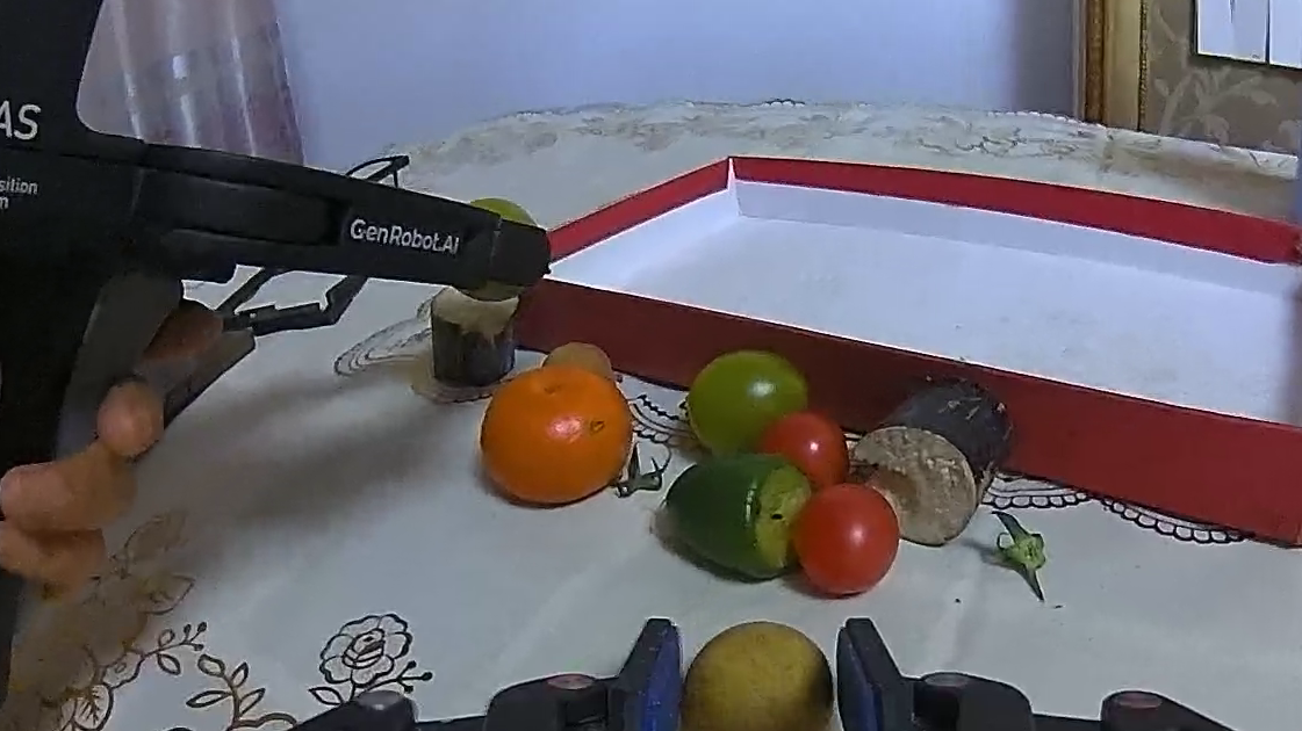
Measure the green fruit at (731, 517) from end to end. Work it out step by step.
Actual size ≈ 2.9 cm
Edges: (717, 566), (750, 454)
Size in the image = sqrt((750 - 717)^2 + (566 - 454)^2) = 117 px
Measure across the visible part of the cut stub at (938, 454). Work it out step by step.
Actual size ≈ 3.2 cm
Edges: (899, 407), (980, 503)
Size in the image = sqrt((980 - 899)^2 + (503 - 407)^2) = 126 px
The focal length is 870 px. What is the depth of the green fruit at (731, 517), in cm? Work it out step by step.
Depth = focal length * actual size / size in the image = 870 * 2.9 / 117 = 21.6 cm
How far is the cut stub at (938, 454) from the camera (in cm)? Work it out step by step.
Depth = focal length * actual size / size in the image = 870 * 3.2 / 126 = 22.1 cm
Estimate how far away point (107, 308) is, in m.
0.14
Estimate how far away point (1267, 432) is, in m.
0.19
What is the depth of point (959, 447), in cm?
21.1
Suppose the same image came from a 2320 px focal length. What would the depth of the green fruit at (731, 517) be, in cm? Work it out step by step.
Depth = focal length * actual size / size in the image = 2320 * 2.9 / 117 = 57.5 cm
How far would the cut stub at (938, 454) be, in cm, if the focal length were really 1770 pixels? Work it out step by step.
Depth = focal length * actual size / size in the image = 1770 * 3.2 / 126 = 45.0 cm
